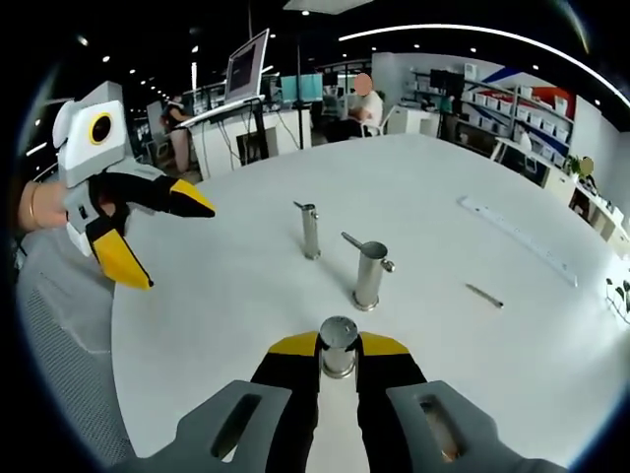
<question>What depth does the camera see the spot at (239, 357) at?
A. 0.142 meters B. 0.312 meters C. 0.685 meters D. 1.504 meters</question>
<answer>A</answer>
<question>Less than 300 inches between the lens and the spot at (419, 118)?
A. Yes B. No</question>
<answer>A</answer>
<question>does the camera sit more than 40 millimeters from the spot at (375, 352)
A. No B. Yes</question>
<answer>B</answer>
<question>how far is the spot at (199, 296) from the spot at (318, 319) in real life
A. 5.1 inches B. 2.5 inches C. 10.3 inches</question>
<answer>A</answer>
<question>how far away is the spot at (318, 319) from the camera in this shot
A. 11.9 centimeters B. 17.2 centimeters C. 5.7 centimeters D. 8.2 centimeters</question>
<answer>B</answer>
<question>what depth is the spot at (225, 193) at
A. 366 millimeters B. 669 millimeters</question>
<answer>A</answer>
